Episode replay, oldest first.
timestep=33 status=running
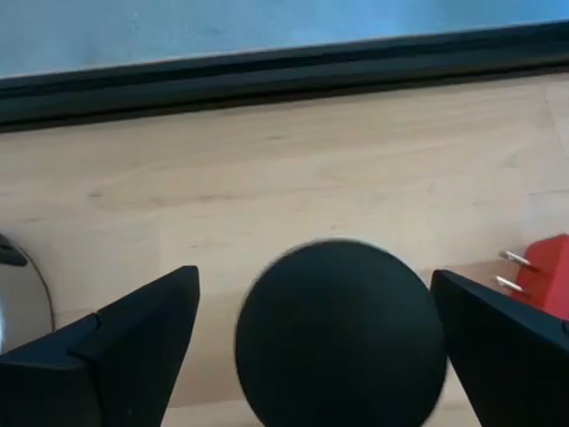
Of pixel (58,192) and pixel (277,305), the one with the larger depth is pixel (58,192).
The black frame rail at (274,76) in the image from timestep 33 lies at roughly 20 centimeters from the camera.
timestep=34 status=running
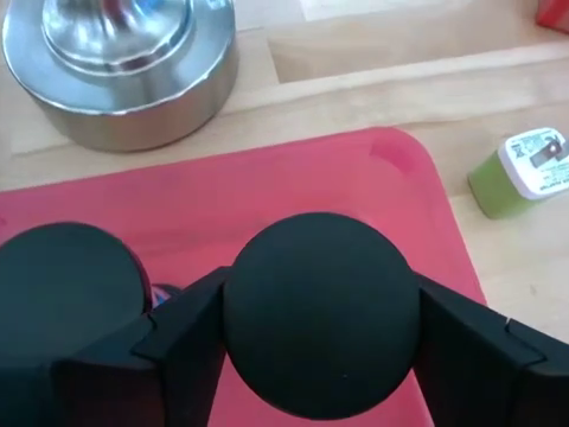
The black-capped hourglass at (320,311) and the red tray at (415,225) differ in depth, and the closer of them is the black-capped hourglass.
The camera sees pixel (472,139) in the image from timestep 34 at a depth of 23 centimeters.
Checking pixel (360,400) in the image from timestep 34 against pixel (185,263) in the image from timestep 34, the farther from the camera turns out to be pixel (185,263) in the image from timestep 34.
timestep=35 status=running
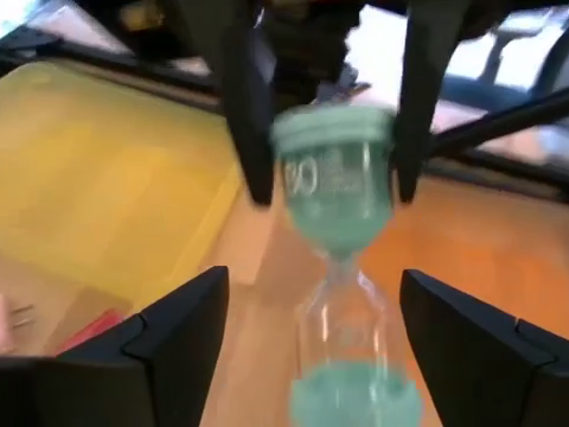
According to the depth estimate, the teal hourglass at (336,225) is 12 centimeters from the camera.
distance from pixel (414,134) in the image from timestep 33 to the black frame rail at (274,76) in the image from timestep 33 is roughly 8 centimeters
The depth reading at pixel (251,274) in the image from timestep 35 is 36 centimeters.
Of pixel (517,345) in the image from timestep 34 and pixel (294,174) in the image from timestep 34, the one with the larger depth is pixel (294,174) in the image from timestep 34.
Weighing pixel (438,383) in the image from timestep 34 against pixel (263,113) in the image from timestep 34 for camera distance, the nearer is pixel (438,383) in the image from timestep 34.
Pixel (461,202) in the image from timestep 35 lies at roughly 41 centimeters from the camera.
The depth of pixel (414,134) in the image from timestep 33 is 20 centimeters.
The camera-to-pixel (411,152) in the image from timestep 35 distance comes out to 11 centimeters.
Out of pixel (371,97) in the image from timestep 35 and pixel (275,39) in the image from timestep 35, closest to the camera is pixel (275,39) in the image from timestep 35.
